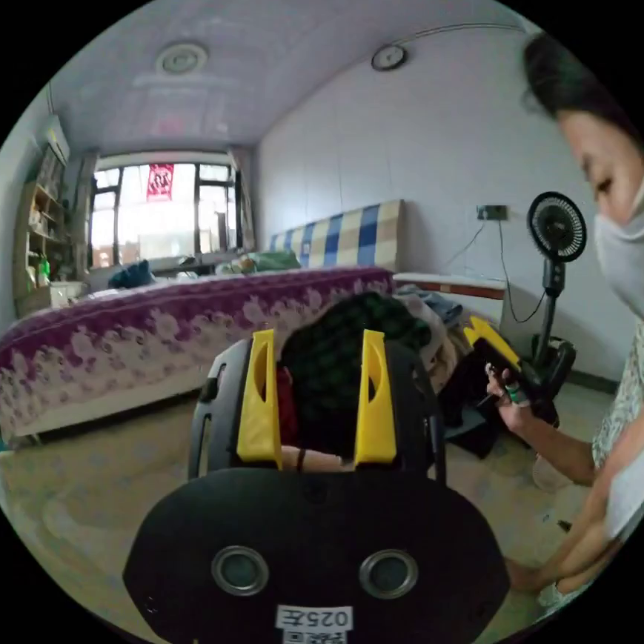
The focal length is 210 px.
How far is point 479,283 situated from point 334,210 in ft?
6.274

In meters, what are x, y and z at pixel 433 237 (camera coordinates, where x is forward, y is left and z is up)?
(1.564, -0.962, 0.739)

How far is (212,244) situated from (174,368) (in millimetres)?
3916

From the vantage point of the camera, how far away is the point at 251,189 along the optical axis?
371.6cm

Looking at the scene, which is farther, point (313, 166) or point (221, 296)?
point (313, 166)

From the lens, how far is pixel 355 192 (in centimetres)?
207.2

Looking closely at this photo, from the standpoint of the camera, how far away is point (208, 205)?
3.620 m

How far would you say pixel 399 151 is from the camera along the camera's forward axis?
5.125ft

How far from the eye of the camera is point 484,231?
124.2 cm

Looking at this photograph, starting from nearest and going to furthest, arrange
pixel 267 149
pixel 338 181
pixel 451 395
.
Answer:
pixel 451 395
pixel 338 181
pixel 267 149

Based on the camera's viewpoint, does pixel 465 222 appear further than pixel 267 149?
No

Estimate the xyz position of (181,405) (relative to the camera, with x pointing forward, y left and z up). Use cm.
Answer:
(86.1, 71.8, -41.2)

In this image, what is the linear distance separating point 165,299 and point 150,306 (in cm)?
6.9

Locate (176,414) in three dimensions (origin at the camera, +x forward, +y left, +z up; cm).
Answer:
(80.7, 71.4, -44.3)

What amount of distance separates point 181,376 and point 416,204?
2133mm

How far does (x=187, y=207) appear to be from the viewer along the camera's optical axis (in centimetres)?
334.4

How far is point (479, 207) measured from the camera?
3.970 feet

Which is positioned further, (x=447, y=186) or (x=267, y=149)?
(x=267, y=149)

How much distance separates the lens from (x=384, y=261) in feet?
5.944

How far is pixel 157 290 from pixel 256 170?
412.5cm

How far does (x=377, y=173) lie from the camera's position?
1.815 m

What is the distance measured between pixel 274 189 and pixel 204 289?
3.202 metres

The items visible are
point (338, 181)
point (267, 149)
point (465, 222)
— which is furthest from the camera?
point (267, 149)
